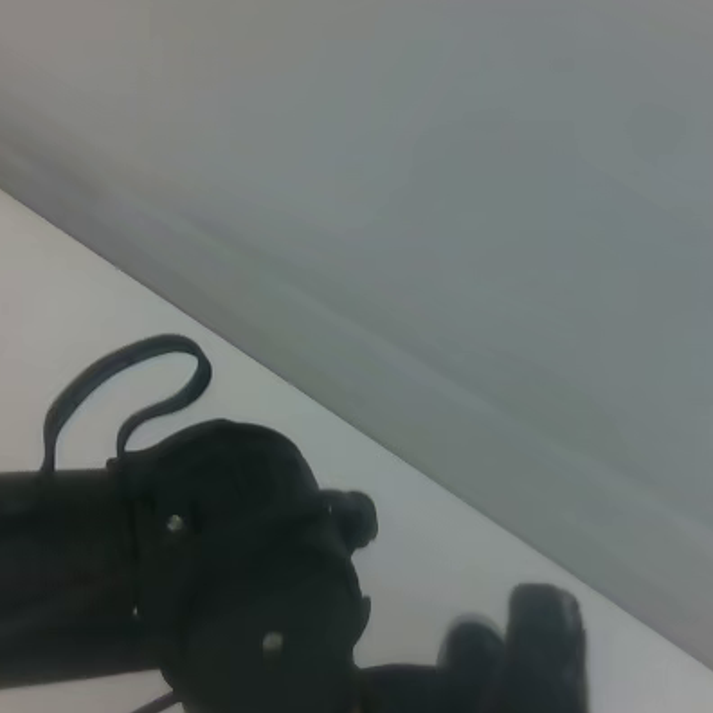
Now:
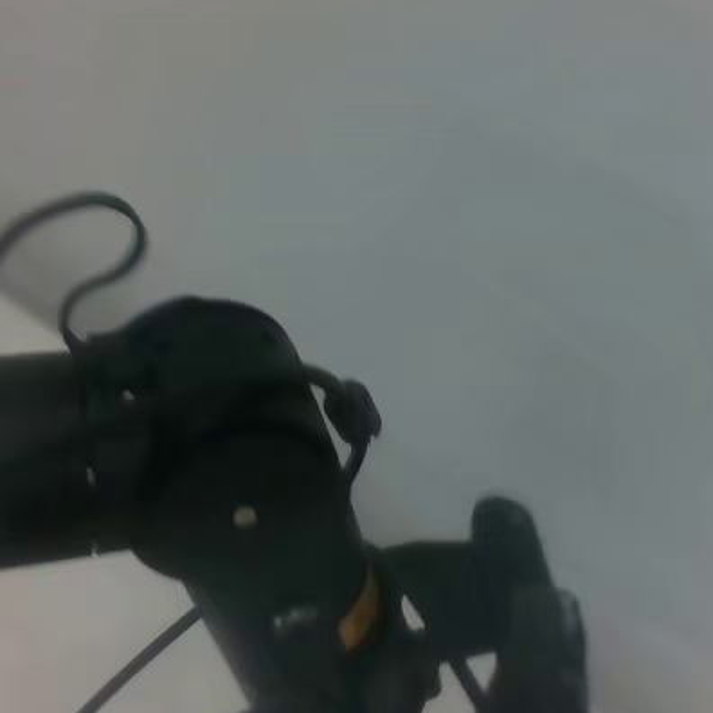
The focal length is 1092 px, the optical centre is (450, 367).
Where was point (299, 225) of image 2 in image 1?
[264, 79]
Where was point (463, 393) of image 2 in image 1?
[449, 266]
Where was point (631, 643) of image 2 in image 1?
[630, 529]
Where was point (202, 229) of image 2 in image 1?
[159, 86]
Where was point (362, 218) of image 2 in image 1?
[332, 69]
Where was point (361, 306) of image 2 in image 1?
[335, 171]
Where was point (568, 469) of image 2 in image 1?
[563, 347]
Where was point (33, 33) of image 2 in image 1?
out of view
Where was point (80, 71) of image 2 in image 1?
out of view
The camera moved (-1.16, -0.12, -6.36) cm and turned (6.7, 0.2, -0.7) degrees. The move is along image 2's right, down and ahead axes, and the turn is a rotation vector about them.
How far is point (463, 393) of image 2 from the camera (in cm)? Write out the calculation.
In image 1: (449, 266)
Lens distortion: small
Without the rotation = (449, 266) rotated by (-6.7, -0.2, 0.7) degrees = (446, 394)
Disparity in x = 446 - 463 = -17 px
Pixels from centre = 446 - 450 = -4 px
Depth = (focal length * move right - pixels from centre * move ahead) / disparity = (1092 * (-1.16) - (-4) * (-6.36)) / (-17) = (-1266.72 - 25.44) / (-17) = -1292.16 / (-17) = 76.0 cm
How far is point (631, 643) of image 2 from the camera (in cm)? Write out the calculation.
In image 1: (630, 529)
Lens distortion: small
Without the rotation = (630, 529) rotated by (-6.7, -0.2, 0.7) degrees = (628, 665)
Disparity in y = 665 - 643 = 22 px
Pixels from centre = 665 - 367 = 298 px
Depth = (focal length * move down - pixels from centre * move ahead) / disparity = (1092 * (-0.12) - 298 * (-6.36)) / 22 = (-131.04 - (-1895.28)) / 22 = 1764.24 / 22 = 80.2 cm
